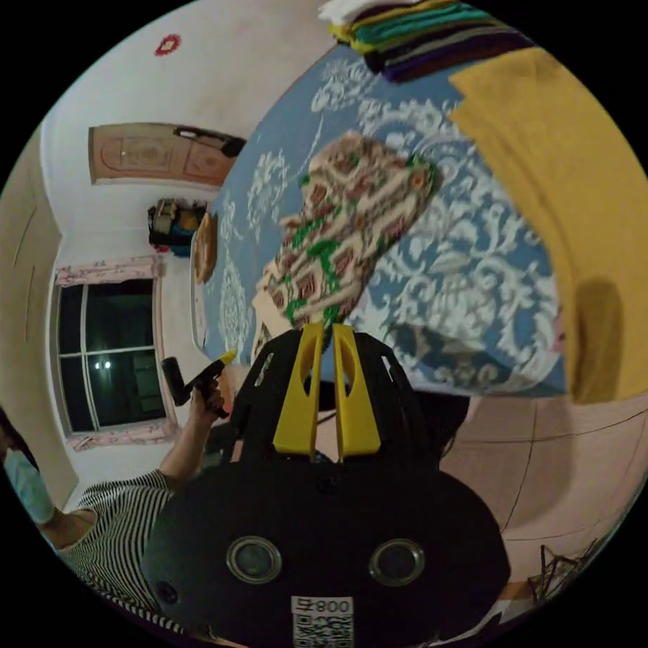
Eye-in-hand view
1. Estimate depth: the point at column 235, row 382. [cm]
roughly 311.3 cm
2. What's the z-distance of the point at column 219, row 330 from the camera (cm)?
roughly 106.5 cm
3. Compare the depth of the point at column 330, row 305 and the point at column 438, row 192; which is closer to the camera?
the point at column 438, row 192
4. From where this photo was taken, how far away is the point at column 183, row 321 (cm)?
roughly 321.4 cm
5. camera to the point at column 217, row 244 distance pls
[cm]
roughly 109.8 cm
6. depth of the point at column 166, row 243
[cm]
roughly 274.3 cm
